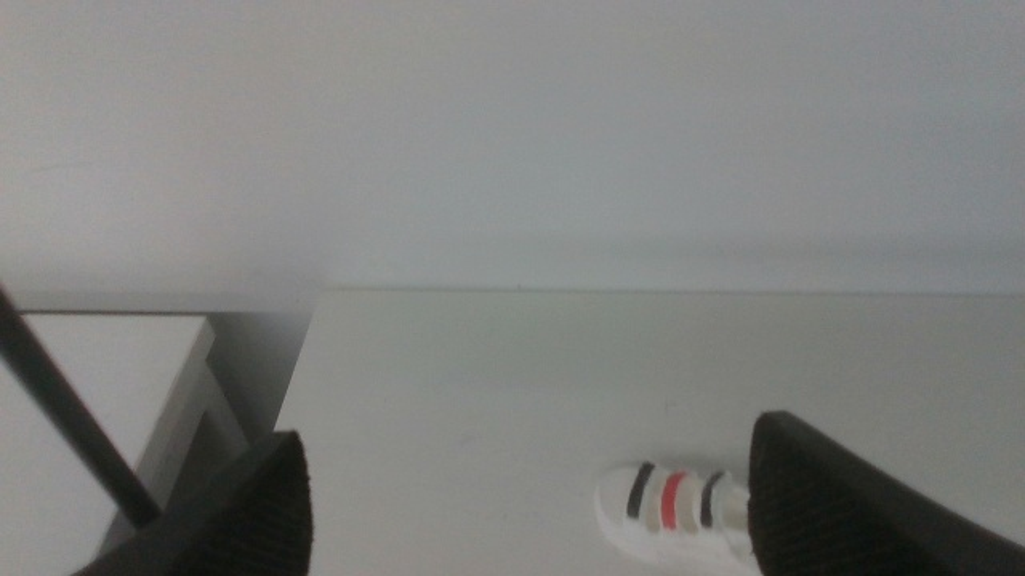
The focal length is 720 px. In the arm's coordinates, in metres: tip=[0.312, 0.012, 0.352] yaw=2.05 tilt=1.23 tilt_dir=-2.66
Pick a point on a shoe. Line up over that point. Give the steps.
Shoe: pixel (673, 504)
Going straight down, the gripper lands: below the picture
Error right in the picture: about 0.085 m
Error up in the picture: about 0.178 m
Picture right, in the arm's axes = (cos(yaw), sin(yaw)) = (cos(2.05), sin(2.05)) = (-0.461, 0.887)
Picture up, in the arm's axes = (-sin(yaw), cos(yaw)) = (-0.887, -0.461)
Move = error right * picture right + error up * picture up = 0.085 * (-0.461, 0.887) + 0.178 * (-0.887, -0.461) = (-0.197, -0.007) m
New position = tip + move = (0.312, 0.012) + (-0.197, -0.007) = (0.115, 0.005) m
Length of the move = sqrt((-0.197)^2 + (-0.007)^2) = 0.197 m
Lined up already (within 0.02 m)? 0.197 >= 0.02, so no
